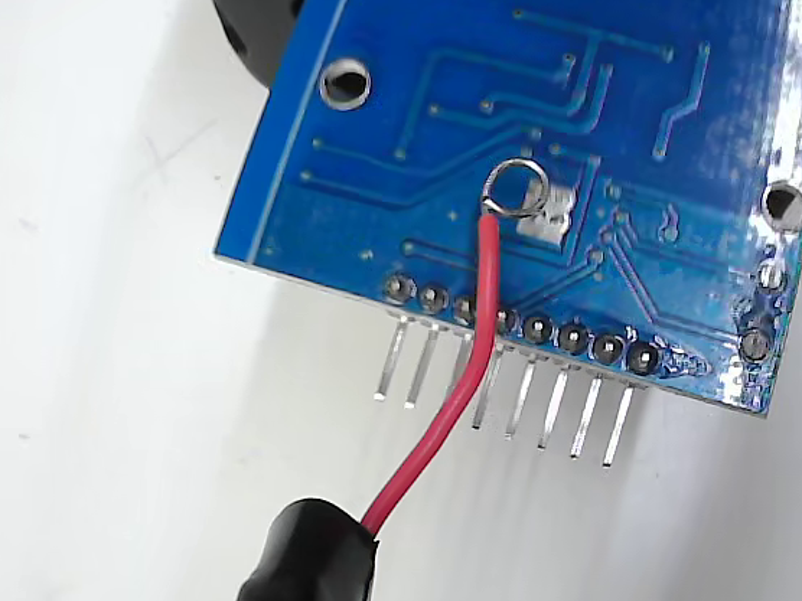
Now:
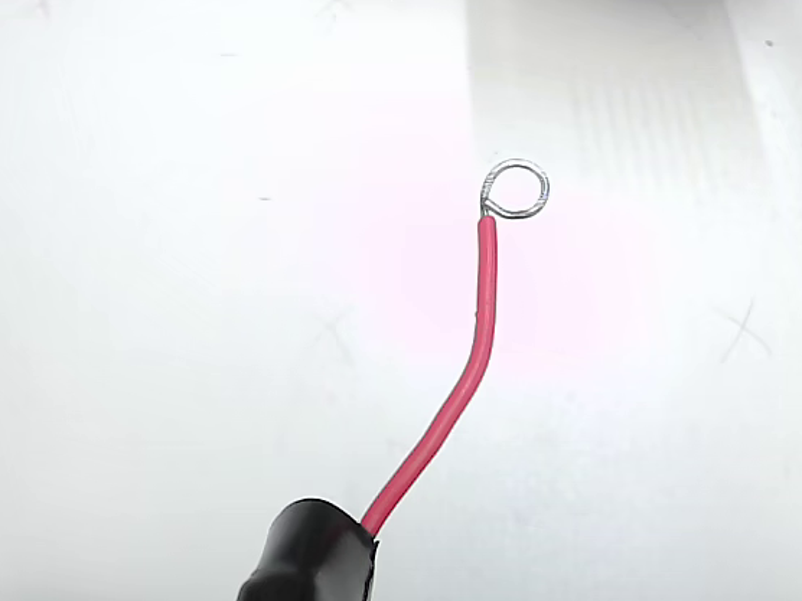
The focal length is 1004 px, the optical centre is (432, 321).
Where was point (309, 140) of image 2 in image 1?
[79, 379]
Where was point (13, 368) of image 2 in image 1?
out of view
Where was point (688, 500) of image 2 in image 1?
out of view
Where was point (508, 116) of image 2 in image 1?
[292, 403]
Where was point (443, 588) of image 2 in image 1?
out of view
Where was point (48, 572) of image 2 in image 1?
out of view
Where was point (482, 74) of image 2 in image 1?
[282, 331]
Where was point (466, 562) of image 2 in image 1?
out of view
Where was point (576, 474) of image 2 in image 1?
out of view
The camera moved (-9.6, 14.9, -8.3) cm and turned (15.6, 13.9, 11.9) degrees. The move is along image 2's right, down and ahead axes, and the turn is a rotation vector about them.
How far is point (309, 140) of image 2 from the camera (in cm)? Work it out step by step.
In image 1: (79, 379)
Lens distortion: too large to triangulate
Estimated depth ≈ 27.8 cm
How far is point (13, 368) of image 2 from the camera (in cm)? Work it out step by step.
In image 1: out of view, so can't triangulate
Estimated depth ≈ 24.5 cm
